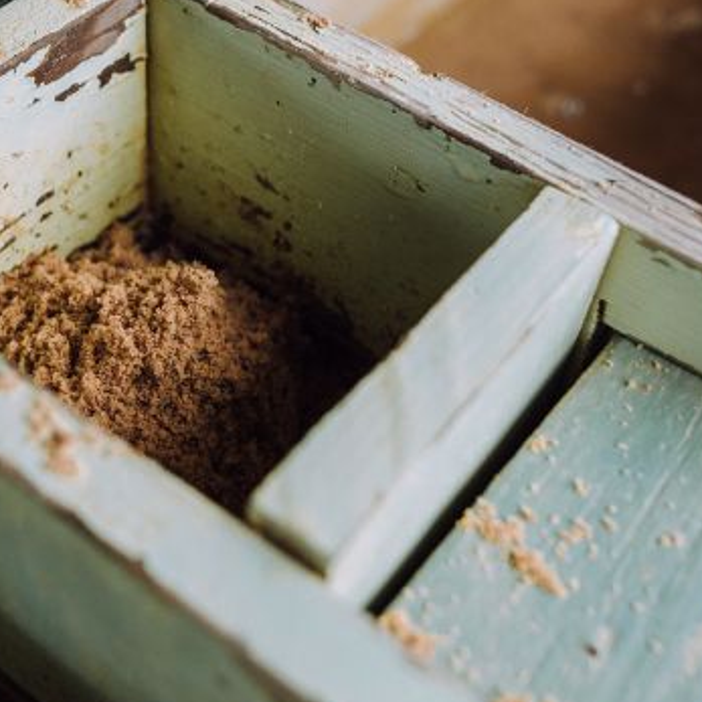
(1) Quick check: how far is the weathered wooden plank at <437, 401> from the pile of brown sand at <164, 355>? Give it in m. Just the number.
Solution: 0.177
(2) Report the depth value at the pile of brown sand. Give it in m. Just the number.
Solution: 0.950
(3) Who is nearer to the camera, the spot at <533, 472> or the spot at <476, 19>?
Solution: spot at <533, 472>
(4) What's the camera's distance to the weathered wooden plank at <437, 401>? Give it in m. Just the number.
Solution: 0.816
